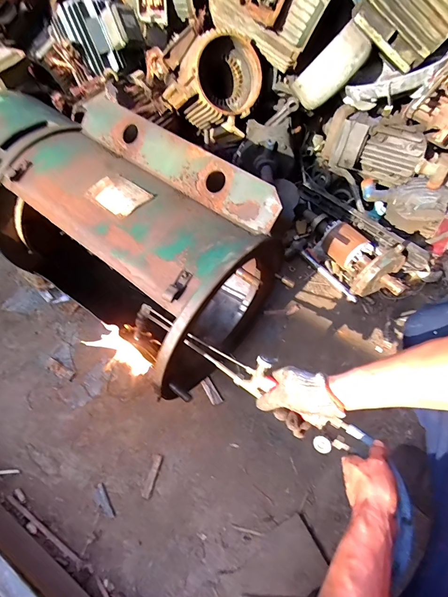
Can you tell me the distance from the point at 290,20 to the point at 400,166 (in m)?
0.47

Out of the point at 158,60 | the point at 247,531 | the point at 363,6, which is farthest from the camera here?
the point at 158,60

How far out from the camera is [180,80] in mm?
944

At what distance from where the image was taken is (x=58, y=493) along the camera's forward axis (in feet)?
2.35

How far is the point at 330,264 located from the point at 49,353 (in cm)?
80.9

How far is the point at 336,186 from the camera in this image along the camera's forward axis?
3.653 ft

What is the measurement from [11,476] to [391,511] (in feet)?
2.47

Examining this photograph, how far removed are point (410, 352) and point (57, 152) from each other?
2.394 ft

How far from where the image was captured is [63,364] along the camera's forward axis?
843mm

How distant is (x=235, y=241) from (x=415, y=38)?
2.295ft

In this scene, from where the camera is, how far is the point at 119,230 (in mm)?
559

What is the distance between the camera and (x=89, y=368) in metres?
0.84

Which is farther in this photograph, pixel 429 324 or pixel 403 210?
pixel 403 210

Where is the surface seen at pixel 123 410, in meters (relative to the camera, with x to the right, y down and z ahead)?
(-0.243, 0.270, 0.796)

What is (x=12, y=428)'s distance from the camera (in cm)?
76.7

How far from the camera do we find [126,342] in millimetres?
719

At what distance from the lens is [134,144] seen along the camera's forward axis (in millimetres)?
688

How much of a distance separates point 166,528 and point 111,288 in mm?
522

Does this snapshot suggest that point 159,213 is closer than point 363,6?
Yes

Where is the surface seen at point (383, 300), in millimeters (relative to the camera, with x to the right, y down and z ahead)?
(452, 6, 936)

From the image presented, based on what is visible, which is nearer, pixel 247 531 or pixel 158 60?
pixel 247 531

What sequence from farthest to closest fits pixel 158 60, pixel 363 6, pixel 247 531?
pixel 158 60 > pixel 363 6 > pixel 247 531

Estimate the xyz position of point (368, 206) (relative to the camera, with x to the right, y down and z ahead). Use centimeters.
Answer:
(46.0, -29.2, 105.3)
